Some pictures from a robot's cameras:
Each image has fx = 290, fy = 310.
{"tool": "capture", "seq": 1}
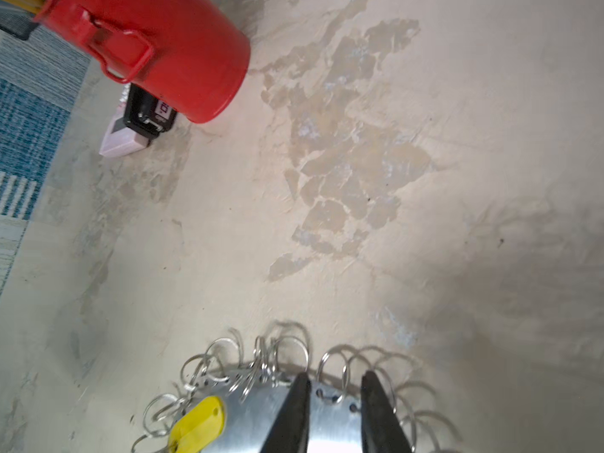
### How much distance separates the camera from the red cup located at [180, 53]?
8.9 inches

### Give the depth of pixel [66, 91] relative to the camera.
24.5 inches

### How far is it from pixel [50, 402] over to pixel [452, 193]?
16.6 inches

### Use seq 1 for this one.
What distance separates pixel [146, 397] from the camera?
9.2 inches

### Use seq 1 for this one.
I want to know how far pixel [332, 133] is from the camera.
7.3 inches

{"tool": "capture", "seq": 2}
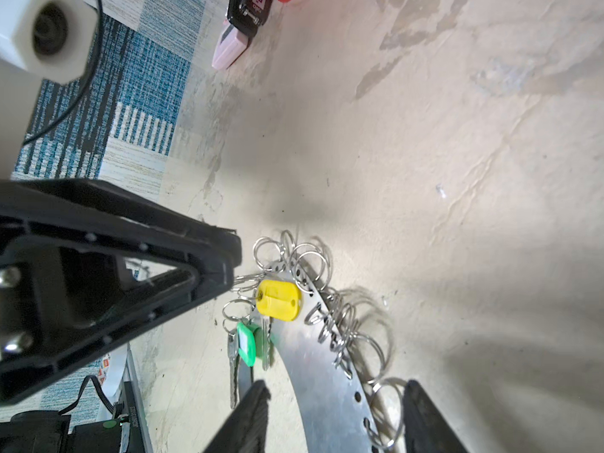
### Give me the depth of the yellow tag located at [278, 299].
7.5 inches

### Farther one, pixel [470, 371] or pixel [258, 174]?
pixel [258, 174]

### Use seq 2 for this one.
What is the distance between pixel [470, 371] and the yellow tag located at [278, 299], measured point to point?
4.8 inches

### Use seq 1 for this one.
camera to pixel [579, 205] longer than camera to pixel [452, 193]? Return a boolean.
false

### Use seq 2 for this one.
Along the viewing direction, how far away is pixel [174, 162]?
22.7 inches

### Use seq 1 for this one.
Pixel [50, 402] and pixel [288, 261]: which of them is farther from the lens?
pixel [50, 402]

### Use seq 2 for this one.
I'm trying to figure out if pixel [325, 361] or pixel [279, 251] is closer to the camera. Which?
pixel [325, 361]

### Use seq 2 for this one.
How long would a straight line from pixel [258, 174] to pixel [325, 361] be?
6.6 inches

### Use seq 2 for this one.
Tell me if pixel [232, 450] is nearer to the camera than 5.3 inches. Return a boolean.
true

